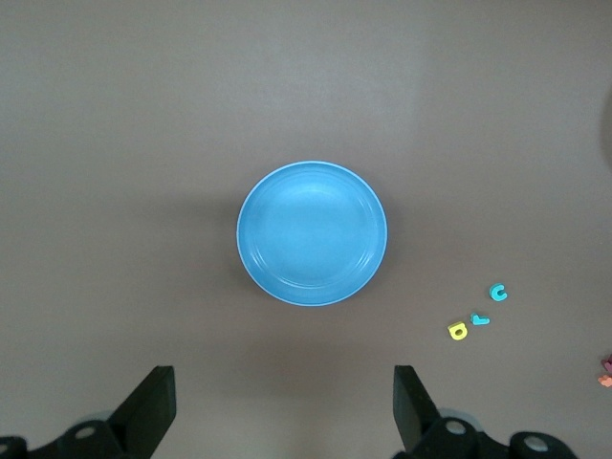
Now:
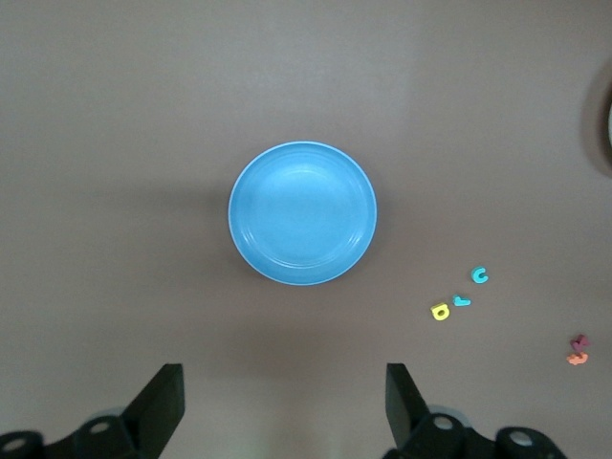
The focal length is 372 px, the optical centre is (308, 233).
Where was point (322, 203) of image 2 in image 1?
[331, 222]
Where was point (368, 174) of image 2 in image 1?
[378, 192]
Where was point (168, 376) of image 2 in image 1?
on the gripper
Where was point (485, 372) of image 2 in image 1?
[508, 394]
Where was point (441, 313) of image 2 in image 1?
[458, 332]
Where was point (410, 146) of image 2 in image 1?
[420, 162]
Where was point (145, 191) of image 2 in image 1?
[155, 215]
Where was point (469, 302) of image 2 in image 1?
[488, 321]
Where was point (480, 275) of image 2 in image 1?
[499, 293]
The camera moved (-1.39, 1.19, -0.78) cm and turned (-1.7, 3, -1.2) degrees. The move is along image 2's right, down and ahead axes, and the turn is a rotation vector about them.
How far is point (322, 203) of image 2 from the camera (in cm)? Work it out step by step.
Same point in image 1: (331, 222)
Lens distortion: small
With the camera's turn undone = (331, 222) rotated by (1.7, -3, 1.2) degrees = (312, 211)
Parallax in x = 312 − 322 = -10 px
Pixels from centre = 312 − 308 = 4 px
Depth = (focal length × move right − pixels from centre × move ahead) / parallax = (372 × (-1.39) − 4 × (-0.78)) / (-10) = (-517.08 − (-3.12)) / (-10) = -513.96 / (-10) = 51.4 cm
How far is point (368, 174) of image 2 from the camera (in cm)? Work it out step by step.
Same point in image 1: (378, 192)
Lens distortion: small
With the camera's turn undone = (378, 192) rotated by (1.7, -3, 1.2) degrees = (359, 182)
Parallax in x = 359 − 368 = -9 px, too small to triangulate
Estimated depth ≈ 51.1 cm
